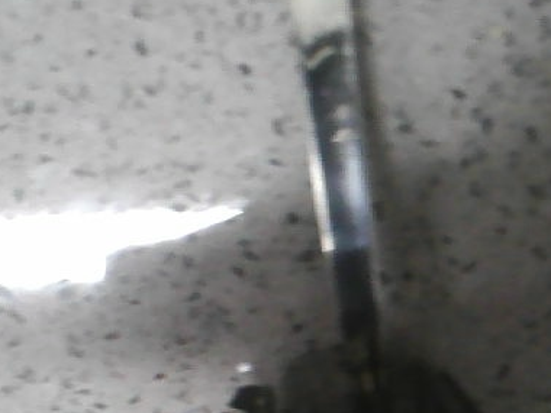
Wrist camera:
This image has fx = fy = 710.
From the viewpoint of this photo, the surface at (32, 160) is five inches away.
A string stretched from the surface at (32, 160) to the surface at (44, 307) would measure one inch.
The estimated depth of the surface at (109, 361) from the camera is five inches.
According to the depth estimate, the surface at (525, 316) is five inches from the camera.
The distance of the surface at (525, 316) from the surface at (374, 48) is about two inches.
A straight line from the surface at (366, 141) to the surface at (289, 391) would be two inches long.
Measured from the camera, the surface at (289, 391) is five inches away.
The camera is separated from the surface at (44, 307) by five inches.
